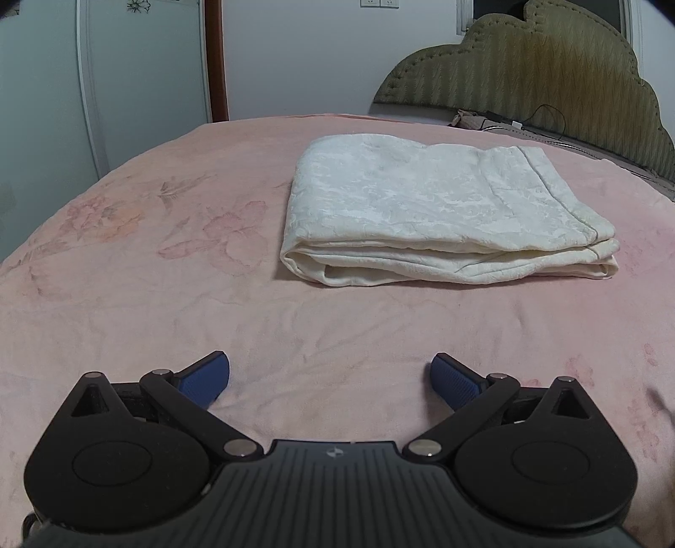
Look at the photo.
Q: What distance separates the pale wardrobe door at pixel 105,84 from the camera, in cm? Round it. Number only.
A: 62
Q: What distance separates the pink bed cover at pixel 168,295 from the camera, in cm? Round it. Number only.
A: 18
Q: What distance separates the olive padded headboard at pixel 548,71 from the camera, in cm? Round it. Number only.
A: 102
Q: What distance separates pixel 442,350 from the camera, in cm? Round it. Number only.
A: 15
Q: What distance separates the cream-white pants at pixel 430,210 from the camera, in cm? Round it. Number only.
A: 22
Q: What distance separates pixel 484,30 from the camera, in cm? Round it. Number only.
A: 98
